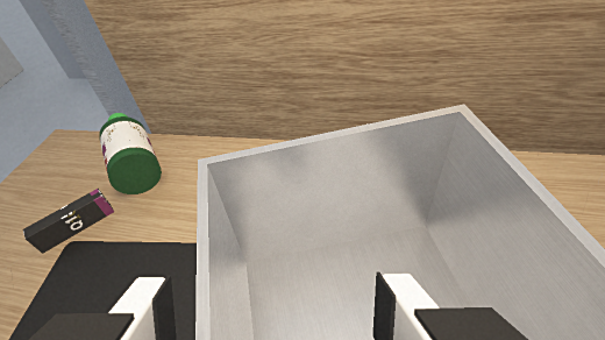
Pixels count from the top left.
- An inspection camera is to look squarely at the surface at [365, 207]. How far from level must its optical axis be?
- approx. 0 deg
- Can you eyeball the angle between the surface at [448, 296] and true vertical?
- approx. 90 deg
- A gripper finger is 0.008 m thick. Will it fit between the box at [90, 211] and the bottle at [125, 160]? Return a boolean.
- true
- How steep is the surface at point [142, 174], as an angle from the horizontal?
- approx. 90 deg
